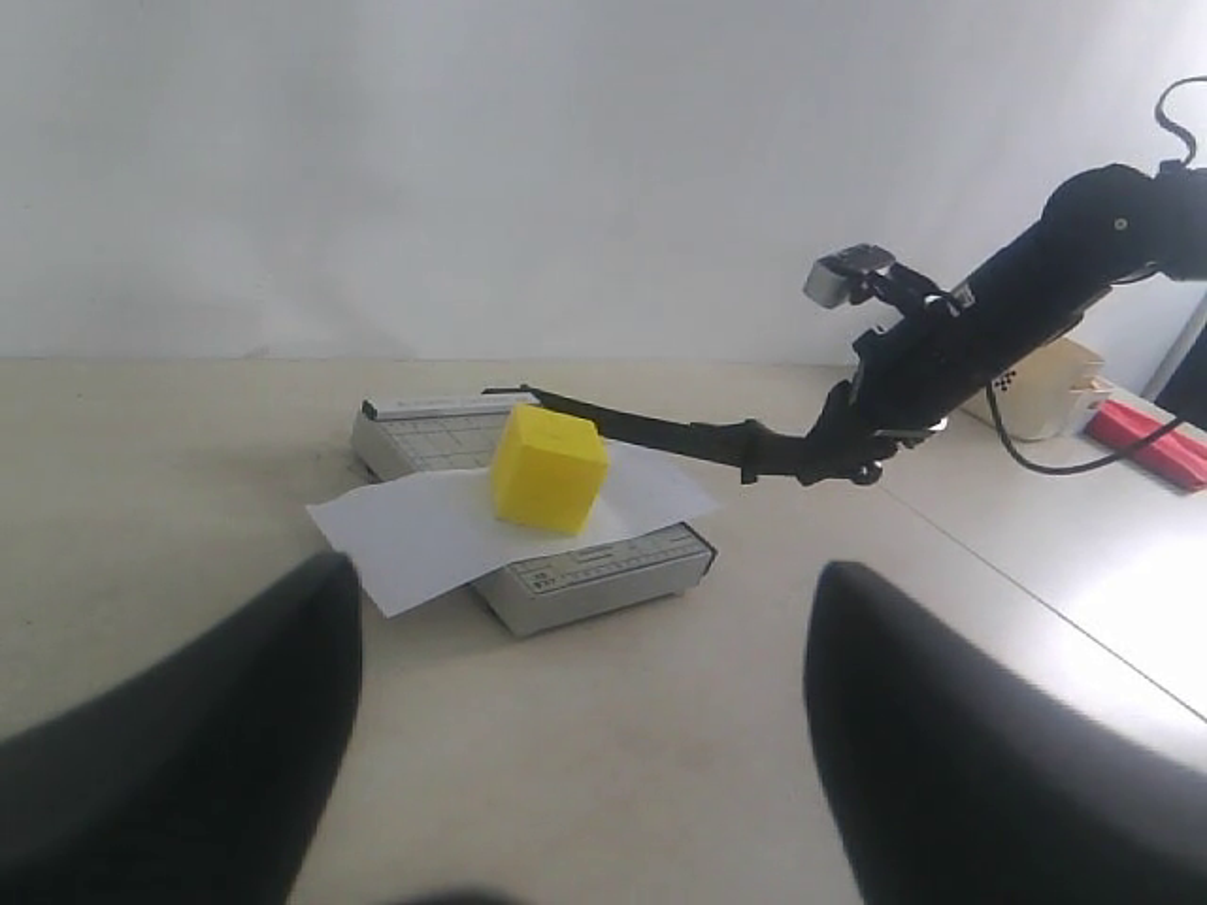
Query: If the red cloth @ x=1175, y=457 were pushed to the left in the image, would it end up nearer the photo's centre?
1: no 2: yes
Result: 2
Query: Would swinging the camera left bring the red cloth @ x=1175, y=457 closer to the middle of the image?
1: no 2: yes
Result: 1
